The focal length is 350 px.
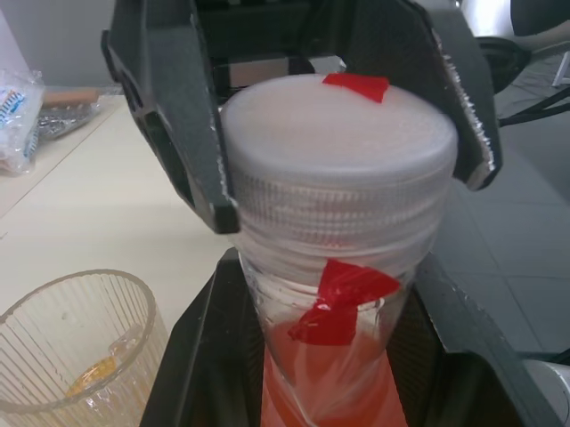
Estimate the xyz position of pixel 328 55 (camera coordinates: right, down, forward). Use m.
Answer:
(0.012, -0.045, 0.101)

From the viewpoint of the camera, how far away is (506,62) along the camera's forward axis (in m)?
0.22

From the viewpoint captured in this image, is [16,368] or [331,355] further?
[16,368]

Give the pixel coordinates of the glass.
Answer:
[76, 356]

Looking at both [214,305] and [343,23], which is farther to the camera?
[343,23]

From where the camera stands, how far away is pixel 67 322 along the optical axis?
17.0cm

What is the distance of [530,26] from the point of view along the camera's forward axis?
7.97 inches

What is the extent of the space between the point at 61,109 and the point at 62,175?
0.16m

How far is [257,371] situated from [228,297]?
1.4 centimetres

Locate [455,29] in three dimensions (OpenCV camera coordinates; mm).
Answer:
(30, -32, 60)

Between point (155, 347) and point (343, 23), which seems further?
point (155, 347)

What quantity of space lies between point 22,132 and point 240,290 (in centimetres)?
49.1

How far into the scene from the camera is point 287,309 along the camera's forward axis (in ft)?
0.19

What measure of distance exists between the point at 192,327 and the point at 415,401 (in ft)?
0.14

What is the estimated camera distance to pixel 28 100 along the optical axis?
0.43 metres

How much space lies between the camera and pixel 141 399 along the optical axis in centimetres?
14.4

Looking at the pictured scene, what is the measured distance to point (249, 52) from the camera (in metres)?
0.10

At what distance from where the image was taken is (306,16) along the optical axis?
91 millimetres
